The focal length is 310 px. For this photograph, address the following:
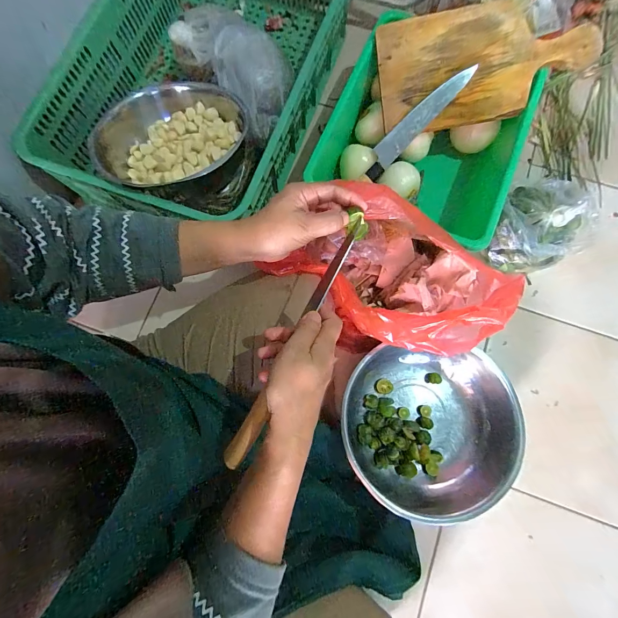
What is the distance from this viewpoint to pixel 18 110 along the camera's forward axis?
472mm

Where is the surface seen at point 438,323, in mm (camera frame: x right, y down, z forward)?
(135, 15, 322)

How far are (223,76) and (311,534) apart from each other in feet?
2.493

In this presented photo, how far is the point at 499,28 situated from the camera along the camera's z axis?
49.2 cm

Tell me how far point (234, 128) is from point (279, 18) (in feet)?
1.124

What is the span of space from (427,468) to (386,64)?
67.3cm

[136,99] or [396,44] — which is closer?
[396,44]

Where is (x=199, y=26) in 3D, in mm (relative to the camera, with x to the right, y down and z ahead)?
(-203, -520, 569)

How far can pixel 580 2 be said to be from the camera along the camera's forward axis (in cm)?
63.2

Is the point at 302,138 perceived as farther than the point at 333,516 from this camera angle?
Yes

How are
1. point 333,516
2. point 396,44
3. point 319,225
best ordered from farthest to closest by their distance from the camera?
1. point 396,44
2. point 333,516
3. point 319,225

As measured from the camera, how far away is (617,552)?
1.578 ft

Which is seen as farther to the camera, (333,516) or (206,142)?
(206,142)

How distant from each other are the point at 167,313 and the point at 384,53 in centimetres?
58.3

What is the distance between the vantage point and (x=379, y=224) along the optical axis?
461 mm

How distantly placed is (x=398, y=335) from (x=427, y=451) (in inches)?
9.18

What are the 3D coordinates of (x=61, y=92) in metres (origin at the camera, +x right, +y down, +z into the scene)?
(-0.422, -0.370, 0.526)

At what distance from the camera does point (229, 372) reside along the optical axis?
0.402 meters

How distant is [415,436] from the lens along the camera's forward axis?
507 mm

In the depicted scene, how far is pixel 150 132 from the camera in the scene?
0.564m

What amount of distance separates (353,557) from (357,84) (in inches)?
28.98

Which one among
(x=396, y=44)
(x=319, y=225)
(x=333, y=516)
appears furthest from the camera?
(x=396, y=44)

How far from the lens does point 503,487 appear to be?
429 mm
